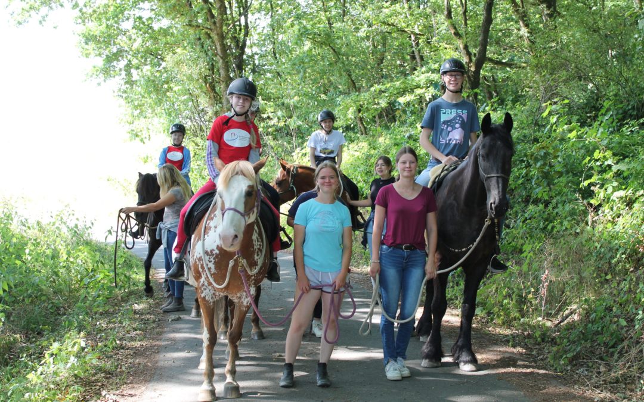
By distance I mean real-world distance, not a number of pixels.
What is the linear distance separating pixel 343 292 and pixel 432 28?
12.8 meters

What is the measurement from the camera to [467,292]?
5691 mm

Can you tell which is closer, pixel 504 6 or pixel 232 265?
pixel 232 265

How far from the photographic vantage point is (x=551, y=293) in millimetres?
6359

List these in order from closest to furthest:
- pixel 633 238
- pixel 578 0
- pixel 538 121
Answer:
pixel 633 238, pixel 538 121, pixel 578 0

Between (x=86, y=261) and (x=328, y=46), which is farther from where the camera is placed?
(x=328, y=46)

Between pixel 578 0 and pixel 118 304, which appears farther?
pixel 578 0

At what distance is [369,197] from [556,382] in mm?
3525

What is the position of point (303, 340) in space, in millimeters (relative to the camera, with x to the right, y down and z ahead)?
(-231, 1726, 6699)

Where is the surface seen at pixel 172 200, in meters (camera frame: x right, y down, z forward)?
(-2.15, -0.01, 7.85)

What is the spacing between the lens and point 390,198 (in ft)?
17.0

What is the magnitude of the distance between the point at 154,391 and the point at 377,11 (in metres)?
14.0

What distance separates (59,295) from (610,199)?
7.98m

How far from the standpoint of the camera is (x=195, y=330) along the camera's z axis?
731cm

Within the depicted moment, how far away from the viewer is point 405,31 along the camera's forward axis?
1623 centimetres

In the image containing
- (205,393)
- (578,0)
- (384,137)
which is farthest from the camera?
(384,137)

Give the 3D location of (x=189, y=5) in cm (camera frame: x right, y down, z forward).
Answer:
(-465, -687, 1905)

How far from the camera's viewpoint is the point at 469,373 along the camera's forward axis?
5371 mm

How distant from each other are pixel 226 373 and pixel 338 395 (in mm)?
1053

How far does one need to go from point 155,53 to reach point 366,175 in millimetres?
15235

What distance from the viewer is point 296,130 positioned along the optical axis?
22.7 m

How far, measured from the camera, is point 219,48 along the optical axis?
19156 millimetres

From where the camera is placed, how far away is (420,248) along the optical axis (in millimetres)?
5215
